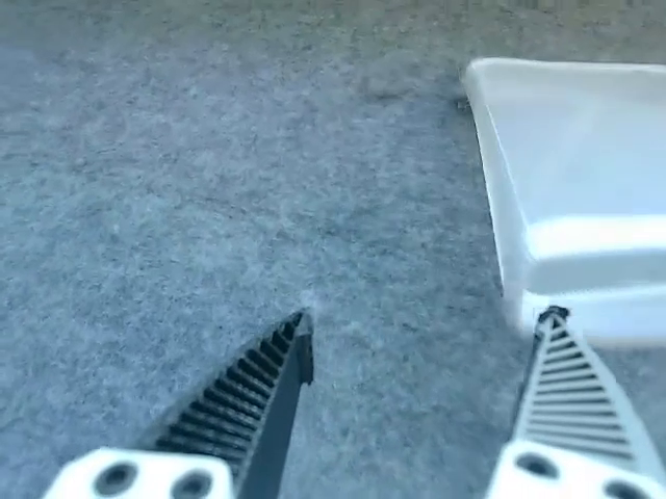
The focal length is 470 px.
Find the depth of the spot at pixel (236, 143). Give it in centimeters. It's about 28.8 cm away.
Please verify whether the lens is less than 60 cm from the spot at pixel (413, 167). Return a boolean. True
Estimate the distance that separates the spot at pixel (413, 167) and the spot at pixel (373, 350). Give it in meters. The distance is about 0.117 m.
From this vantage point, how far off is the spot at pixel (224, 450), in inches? About 3.2 in.
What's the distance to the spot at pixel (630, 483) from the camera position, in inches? 2.7 in or so.
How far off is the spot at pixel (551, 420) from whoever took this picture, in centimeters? I'd say 8.5 cm.
